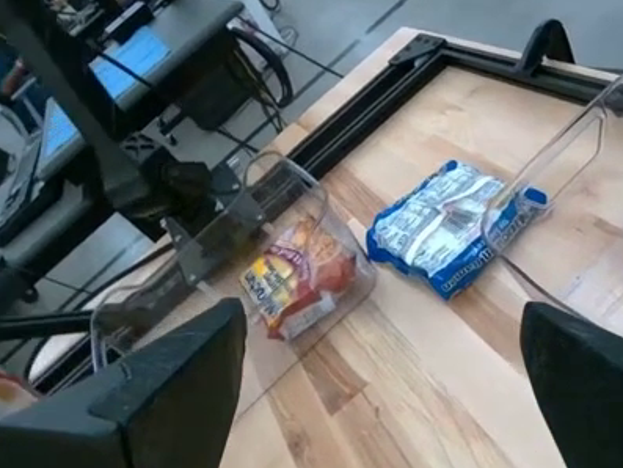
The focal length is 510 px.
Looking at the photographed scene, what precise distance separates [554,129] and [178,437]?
484 millimetres

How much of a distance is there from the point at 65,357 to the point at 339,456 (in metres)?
0.46

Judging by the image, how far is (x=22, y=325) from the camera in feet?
1.95

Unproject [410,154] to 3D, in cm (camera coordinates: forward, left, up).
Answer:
(57.2, -11.3, 9.0)

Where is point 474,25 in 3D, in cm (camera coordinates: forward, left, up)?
(239.7, -78.6, 99.8)

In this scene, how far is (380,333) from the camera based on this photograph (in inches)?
17.14

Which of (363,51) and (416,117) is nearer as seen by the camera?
(416,117)

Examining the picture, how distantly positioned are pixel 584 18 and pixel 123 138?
2038 mm

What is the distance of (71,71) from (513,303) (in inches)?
18.41

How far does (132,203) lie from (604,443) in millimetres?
557

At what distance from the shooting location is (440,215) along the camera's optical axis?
0.44m

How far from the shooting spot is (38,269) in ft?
3.06

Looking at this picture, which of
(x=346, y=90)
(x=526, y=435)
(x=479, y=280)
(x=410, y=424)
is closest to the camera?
(x=526, y=435)

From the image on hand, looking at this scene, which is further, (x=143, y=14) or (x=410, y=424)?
(x=143, y=14)

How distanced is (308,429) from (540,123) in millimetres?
357

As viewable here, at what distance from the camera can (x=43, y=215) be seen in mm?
997

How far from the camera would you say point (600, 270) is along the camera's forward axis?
0.35 metres

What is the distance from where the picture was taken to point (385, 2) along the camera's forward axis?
3215mm

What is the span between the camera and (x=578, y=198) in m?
0.40

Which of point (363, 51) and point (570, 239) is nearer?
point (570, 239)

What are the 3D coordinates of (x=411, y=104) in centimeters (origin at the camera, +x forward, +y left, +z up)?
(63.8, -12.8, 16.3)

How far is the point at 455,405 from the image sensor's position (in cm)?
35.5

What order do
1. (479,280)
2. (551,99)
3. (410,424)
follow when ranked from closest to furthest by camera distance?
(410,424), (479,280), (551,99)
